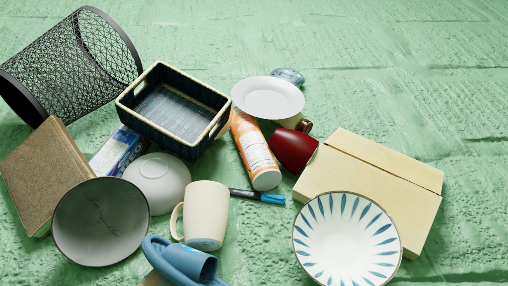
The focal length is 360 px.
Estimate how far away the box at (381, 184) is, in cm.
74.2
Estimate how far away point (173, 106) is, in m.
0.703
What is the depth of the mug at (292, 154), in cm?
77.7
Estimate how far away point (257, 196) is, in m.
0.719
